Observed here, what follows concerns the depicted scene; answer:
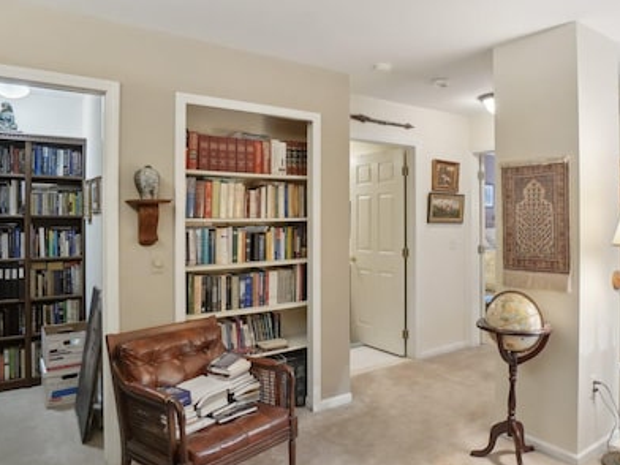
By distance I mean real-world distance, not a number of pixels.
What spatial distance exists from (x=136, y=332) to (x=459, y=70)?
279cm

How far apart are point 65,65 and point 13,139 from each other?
74.9 inches

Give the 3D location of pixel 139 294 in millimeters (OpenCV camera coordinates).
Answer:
(-981, 370, 2971)

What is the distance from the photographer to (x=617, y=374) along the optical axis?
2.79 meters

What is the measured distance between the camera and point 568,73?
8.37 feet

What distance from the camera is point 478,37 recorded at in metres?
2.82

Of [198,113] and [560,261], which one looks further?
[198,113]

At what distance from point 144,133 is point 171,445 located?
5.74 ft

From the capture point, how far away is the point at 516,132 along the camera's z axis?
2.83m

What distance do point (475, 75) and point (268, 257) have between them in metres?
2.11

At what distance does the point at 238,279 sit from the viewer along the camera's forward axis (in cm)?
341

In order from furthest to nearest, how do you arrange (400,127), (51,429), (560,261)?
(400,127), (51,429), (560,261)

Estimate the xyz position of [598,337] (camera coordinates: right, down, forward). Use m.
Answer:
(1.73, 0.63, 2.65)

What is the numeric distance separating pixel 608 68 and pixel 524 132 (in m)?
0.64

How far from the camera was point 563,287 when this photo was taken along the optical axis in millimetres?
2570

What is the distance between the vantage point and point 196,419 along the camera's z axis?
2412 mm

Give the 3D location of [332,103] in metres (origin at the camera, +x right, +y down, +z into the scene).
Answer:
(0.19, -0.97, 3.59)

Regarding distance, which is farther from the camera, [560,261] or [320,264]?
[320,264]

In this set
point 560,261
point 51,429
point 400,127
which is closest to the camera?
point 560,261

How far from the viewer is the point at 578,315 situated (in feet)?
8.27

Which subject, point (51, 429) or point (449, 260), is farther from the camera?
point (449, 260)

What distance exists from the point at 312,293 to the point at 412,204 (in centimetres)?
174

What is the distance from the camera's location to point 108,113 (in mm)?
2881
